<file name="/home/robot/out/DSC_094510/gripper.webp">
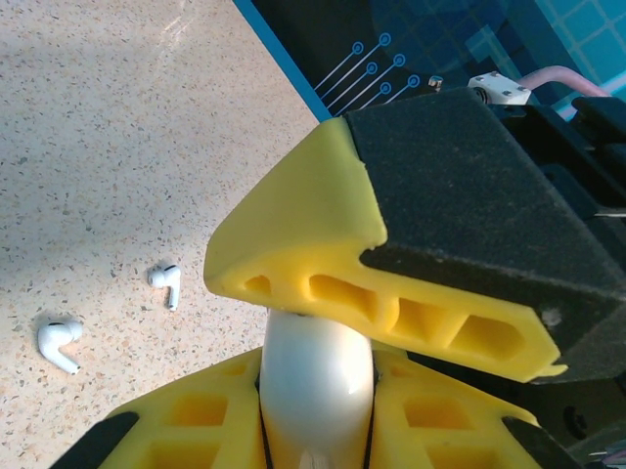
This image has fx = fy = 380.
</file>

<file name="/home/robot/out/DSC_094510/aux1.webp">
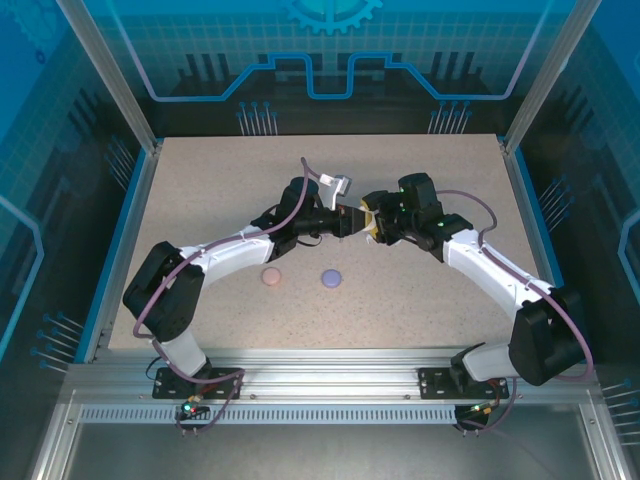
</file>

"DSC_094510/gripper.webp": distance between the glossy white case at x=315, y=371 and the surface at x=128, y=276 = 0.245 meters
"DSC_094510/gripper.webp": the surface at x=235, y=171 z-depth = 0.396 meters
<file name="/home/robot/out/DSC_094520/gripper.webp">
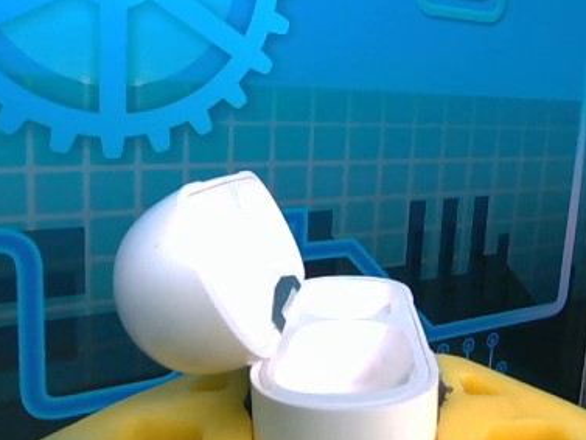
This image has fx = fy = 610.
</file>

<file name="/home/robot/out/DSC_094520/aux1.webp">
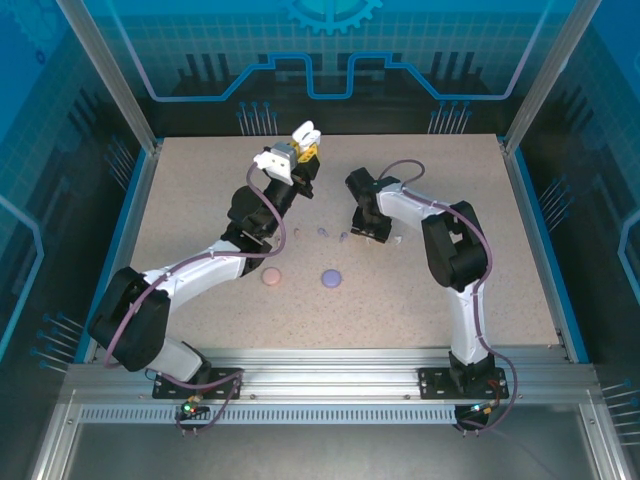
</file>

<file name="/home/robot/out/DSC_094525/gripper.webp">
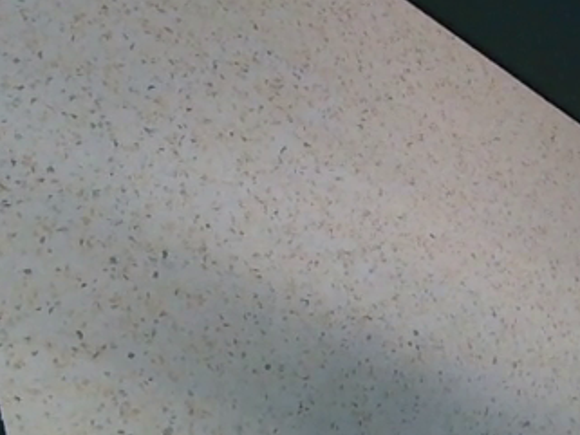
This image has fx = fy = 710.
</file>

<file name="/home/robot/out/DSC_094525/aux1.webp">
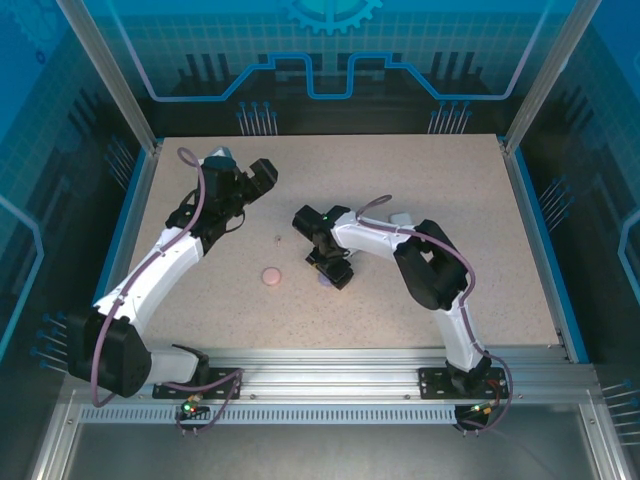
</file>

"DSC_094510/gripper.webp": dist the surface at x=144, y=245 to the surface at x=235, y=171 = 0.139 meters
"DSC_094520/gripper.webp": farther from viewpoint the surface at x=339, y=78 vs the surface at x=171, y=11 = the surface at x=339, y=78
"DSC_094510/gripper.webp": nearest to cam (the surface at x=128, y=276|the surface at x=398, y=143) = the surface at x=398, y=143
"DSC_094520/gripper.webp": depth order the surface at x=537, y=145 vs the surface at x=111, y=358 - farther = the surface at x=537, y=145
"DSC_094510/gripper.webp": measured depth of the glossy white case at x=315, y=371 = 0.063 meters
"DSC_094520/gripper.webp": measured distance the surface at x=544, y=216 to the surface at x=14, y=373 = 0.557 meters
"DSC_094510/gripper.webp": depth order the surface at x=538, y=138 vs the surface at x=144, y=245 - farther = the surface at x=144, y=245
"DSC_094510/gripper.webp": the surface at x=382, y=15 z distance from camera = 0.538 meters
